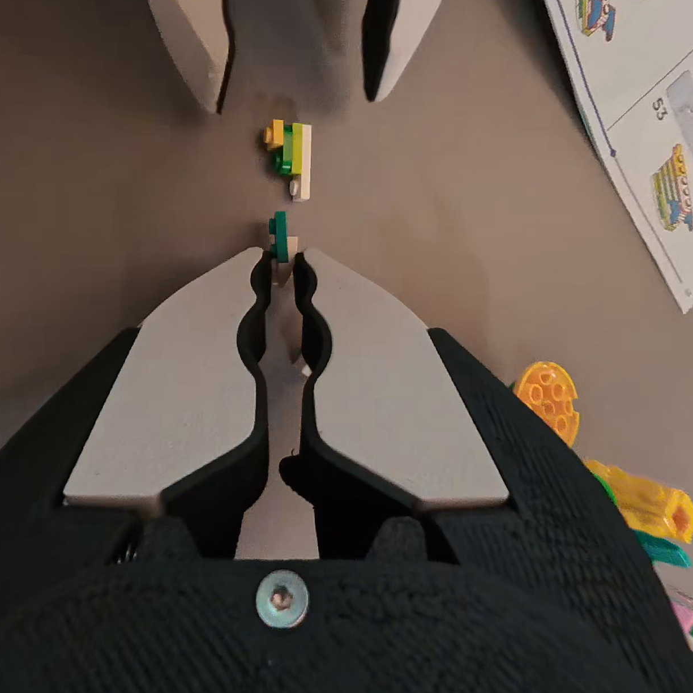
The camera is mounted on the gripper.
**Question:** Work out how far the open instruction booklet at x=684, y=33 is from the camera's viewpoint. Give it in centimeters. Digits only.
**Answer:** 20.2

**Question:** Work out how far the spot at x=355, y=445 is from the camera's viewpoint. Give it in centimeters. Digits only.
**Answer:** 7.5

**Question:** Work out how far the spot at x=674, y=634 is from the camera's viewpoint. Give it in centimeters. Digits only.
**Answer:** 6.1

**Question:** Work out how far the assembly at x=292, y=153 is from the camera's viewpoint. Give it in centimeters. Digits only.
**Answer:** 13.8

**Question:** Work out how far the spot at x=526, y=456 is from the camera's viewpoint. Give it in centimeters. Digits only.
**Answer:** 7.7

**Question:** Work out how far the spot at x=246, y=171 is from the camera's viewpoint. Give it in centimeters. Digits only.
**Answer:** 14.1

**Question:** I need the actual distance from the assembly at x=292, y=153 to the open instruction booklet at x=684, y=33, not the on-screen one. Give it in centimeters. Digits only.
**Answer:** 19.0

**Question:** ok so the spot at x=167, y=422 and the spot at x=47, y=229, which one is further away from the camera in this shot
**Answer:** spot at x=47, y=229

